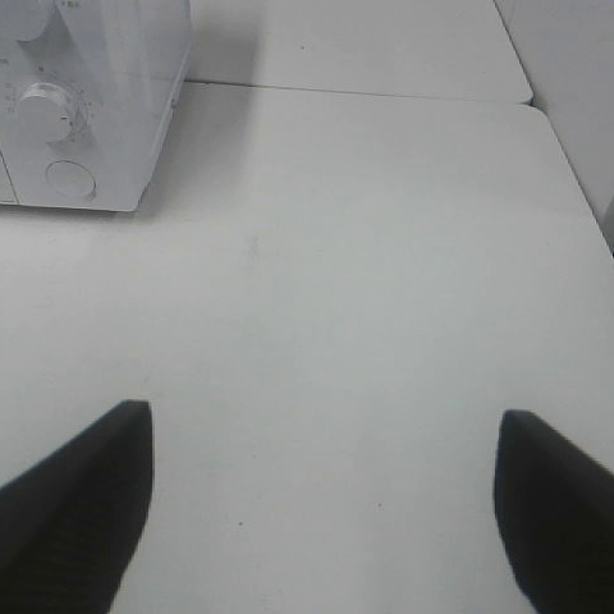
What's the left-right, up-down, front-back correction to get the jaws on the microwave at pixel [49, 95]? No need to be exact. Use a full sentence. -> The gripper-frame move from the fingertips to the microwave is 18 centimetres to the left, 4 centimetres up and 35 centimetres forward.
